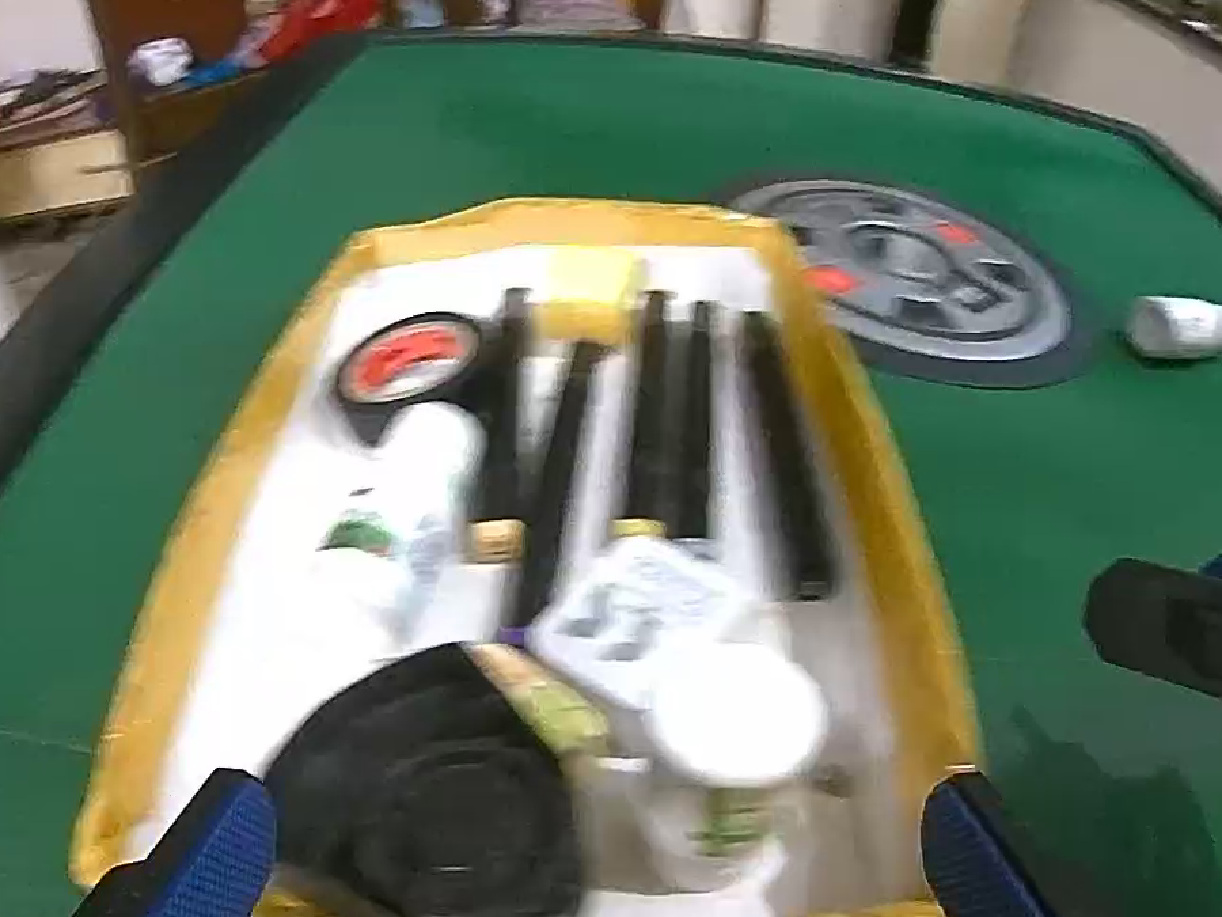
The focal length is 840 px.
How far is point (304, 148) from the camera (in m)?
0.483
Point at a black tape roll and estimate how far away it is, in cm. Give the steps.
Position in the image: (425, 359)
Edge pixels: (333, 397), (488, 350)
Size in the image = √((488 − 333)² + (397 − 350)²) = 162 px
Real size ≈ 5.6 cm
Depth = focal length × real size ÷ size in the image = 840 × 5.6 ÷ 162 = 29.0 cm
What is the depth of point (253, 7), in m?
1.866
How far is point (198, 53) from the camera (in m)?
1.943
